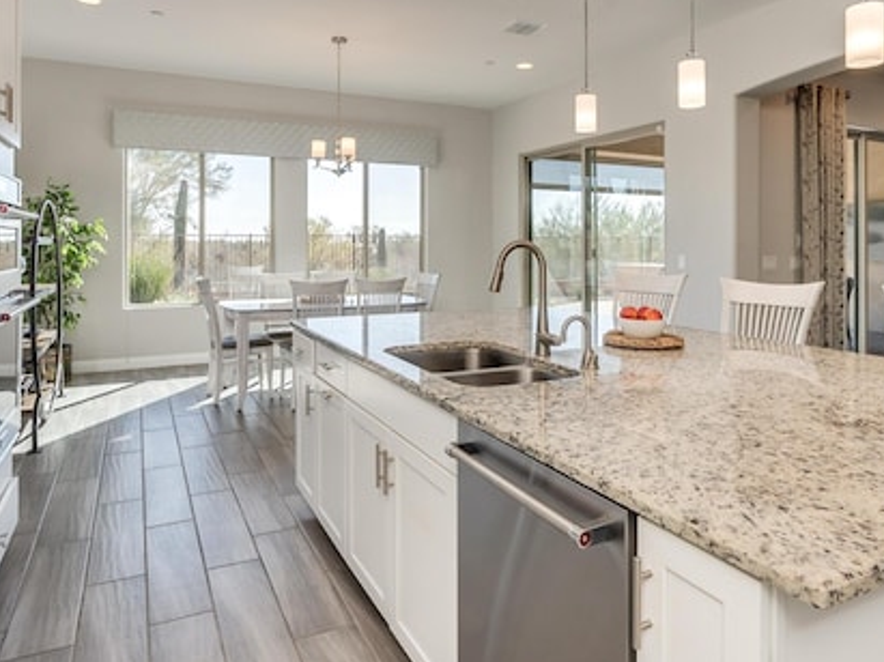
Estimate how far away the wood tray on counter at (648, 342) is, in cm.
223.9
